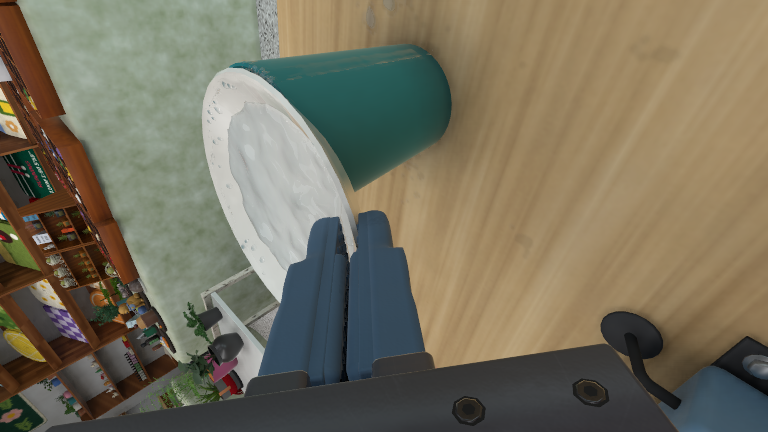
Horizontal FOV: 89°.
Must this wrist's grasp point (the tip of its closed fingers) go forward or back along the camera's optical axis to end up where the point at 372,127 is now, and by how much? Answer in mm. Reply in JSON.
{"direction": "forward", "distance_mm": 71}

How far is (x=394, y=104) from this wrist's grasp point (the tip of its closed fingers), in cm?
11.6

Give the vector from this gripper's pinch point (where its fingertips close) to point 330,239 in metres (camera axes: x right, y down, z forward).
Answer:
(-0.007, -0.004, -0.022)

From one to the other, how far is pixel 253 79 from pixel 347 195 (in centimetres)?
5.7

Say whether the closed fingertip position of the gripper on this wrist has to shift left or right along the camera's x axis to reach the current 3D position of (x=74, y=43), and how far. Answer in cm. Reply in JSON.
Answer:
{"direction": "left", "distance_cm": 105.6}

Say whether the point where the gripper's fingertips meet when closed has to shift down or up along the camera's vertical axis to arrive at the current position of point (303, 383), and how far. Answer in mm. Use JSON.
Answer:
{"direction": "down", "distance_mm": 21}

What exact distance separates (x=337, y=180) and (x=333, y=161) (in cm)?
1.1

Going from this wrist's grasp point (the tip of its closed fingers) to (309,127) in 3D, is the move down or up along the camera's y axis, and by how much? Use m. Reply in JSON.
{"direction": "up", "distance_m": 0.042}

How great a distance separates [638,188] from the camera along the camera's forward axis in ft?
0.719

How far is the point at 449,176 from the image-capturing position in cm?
31.0

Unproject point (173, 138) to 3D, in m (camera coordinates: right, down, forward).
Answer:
(-0.947, -0.349, 1.768)

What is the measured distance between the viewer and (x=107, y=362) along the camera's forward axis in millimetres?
5172

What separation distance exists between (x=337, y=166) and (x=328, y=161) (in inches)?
0.44

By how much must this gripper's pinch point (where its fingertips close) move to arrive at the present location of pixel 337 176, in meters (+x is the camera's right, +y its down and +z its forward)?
(-0.005, -0.025, -0.019)

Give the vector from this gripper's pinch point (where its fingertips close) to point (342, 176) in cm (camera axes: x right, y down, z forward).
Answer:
(-0.4, -2.6, -0.9)

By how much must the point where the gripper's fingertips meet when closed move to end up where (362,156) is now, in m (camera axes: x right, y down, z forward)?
(-0.001, -0.045, 0.070)

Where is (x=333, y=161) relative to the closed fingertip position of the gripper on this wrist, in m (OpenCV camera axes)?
(-0.007, -0.031, -0.011)

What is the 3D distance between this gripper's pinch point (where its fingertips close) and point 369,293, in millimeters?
52

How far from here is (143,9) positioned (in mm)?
1450

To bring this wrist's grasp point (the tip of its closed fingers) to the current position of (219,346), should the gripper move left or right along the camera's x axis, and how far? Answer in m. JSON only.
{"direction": "left", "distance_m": 0.666}
